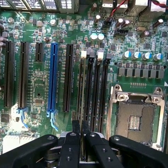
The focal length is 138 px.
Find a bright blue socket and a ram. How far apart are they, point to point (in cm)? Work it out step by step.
Bright blue socket: at (52, 77), depth ≈ 18.2 cm
Ram: at (82, 88), depth ≈ 18.3 cm
Difference in the image plane ≈ 4.2 cm
Depth difference = 18.3 − 18.2 = 0.1 cm
Straight-line distance = √(difference in the image plane² + depth difference²) = √(4.2² + 0.1²) = 4.2 cm
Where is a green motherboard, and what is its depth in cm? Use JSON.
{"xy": [41, 95], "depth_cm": 19.1}
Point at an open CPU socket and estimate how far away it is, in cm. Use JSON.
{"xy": [135, 120], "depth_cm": 18.8}
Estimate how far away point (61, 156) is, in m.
0.078
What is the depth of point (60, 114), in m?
0.192
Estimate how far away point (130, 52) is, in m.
0.177
